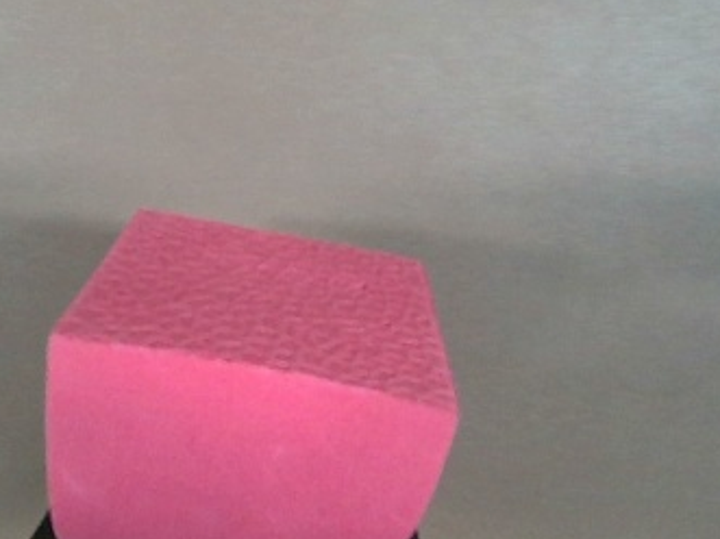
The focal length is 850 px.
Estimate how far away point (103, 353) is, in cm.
11.9
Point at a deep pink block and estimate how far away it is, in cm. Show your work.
Position in the image: (251, 403)
Endpoints: (48, 383), (451, 383)
Size in the image = 451 - 48 = 403 px
Real size ~ 6.0 cm
Distance = focal length * real size / size in the image = 850 * 6.0 / 403 = 12.7 cm
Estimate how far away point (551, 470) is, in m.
0.26
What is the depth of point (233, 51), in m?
0.23
